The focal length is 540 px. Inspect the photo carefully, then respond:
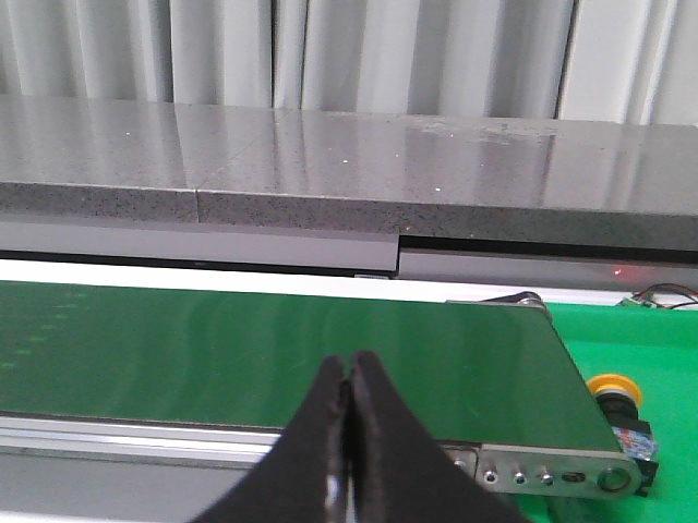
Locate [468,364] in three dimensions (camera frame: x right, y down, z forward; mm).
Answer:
(79, 74, 344)

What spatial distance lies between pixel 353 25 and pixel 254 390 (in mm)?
964

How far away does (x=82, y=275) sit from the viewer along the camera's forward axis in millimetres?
596

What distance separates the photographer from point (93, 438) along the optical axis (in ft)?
0.961

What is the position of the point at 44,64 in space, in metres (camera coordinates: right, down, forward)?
(-0.650, -0.398, 1.170)

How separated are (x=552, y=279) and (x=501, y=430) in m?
0.365

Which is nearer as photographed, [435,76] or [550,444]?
[550,444]

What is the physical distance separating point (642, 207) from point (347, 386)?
579 mm

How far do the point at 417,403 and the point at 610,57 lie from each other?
40.20 inches

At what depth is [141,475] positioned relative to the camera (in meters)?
0.345

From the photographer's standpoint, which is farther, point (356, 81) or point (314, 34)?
point (356, 81)

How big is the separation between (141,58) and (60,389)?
3.273 ft

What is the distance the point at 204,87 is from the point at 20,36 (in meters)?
0.386

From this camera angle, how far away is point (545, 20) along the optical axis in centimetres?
106.6

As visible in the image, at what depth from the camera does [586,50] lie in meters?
1.075

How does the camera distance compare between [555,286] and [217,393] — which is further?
[555,286]

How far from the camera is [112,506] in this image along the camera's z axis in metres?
0.324

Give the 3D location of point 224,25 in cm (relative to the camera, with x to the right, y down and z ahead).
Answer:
(-24.5, -45.2, 109.4)

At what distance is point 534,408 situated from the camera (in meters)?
0.307

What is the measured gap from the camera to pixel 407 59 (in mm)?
1084

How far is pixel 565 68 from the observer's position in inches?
43.52

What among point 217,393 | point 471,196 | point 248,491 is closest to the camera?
point 248,491

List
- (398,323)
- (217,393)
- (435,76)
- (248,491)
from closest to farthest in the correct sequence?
(248,491) < (217,393) < (398,323) < (435,76)
